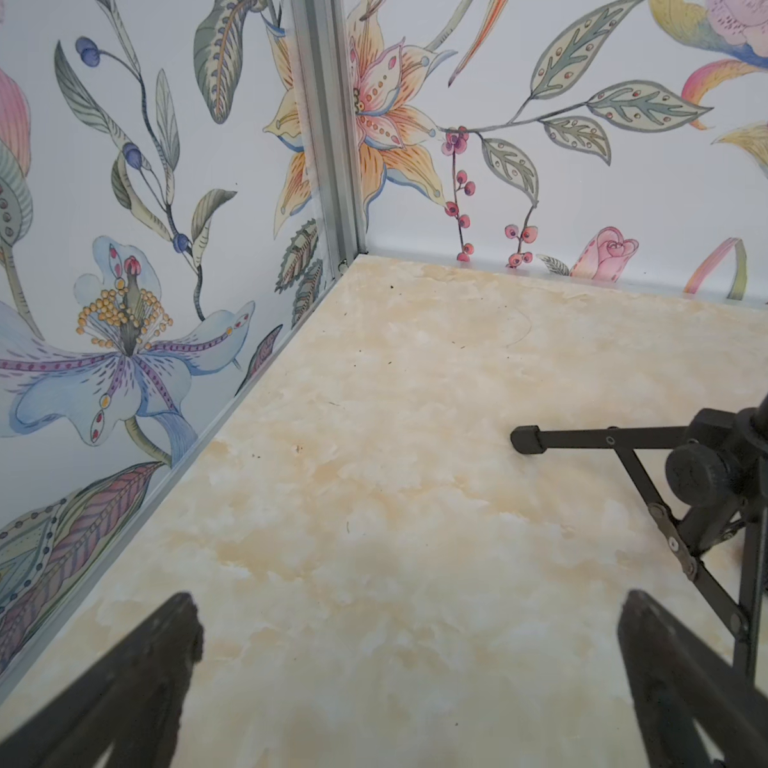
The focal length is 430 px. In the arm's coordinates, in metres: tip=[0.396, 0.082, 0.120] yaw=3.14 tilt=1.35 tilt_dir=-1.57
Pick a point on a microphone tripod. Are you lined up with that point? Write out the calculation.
Microphone tripod: at (724, 469)
Going straight down, the gripper lands at: (417, 750)
Offset right in the image ≈ 0.113 m
Offset up in the image ≈ 0.057 m
Image right, in the arm's axes = (cos(yaw), sin(yaw)) = (cos(3.14), sin(3.14)) = (-1.000, 0.002)
Image up, in the arm's axes = (-sin(yaw), cos(yaw)) = (-0.002, -1.000)
Move = offset right × image right + offset up × image up = 0.113 × (-1.000, 0.002) + 0.057 × (-0.002, -1.000) = (-0.113, -0.057) m
New position = tip + move = (0.396, 0.082) + (-0.113, -0.057) = (0.283, 0.025) m
Distance to move = √((-0.113)² + (-0.057)²) = 0.127 m
Lined up (within 0.02 m)? 0.127 ≥ 0.02, so no
